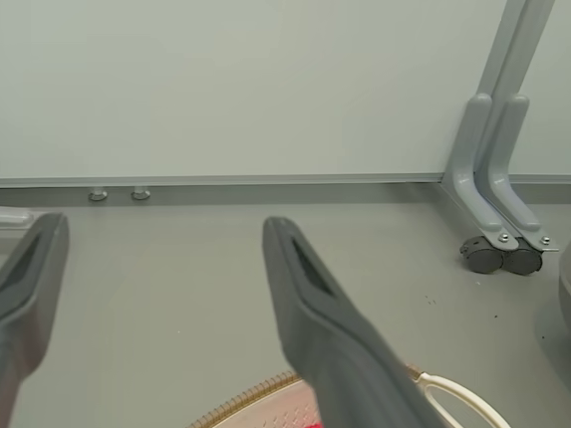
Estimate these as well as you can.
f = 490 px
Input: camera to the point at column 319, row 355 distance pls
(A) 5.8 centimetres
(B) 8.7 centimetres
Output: B
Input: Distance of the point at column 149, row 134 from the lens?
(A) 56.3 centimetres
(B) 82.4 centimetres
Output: B
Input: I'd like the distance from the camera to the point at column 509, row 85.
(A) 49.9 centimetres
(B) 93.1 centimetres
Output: B
